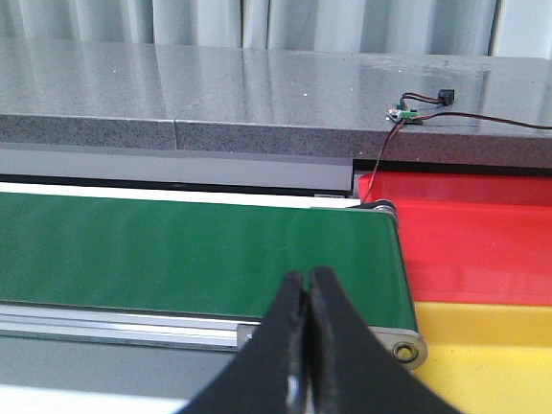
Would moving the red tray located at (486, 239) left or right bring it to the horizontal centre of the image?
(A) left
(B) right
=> A
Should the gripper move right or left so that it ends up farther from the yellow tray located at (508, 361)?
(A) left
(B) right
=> A
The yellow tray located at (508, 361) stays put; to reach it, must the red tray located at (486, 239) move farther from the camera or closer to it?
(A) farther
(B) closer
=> B
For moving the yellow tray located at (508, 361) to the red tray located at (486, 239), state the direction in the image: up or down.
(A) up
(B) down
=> A
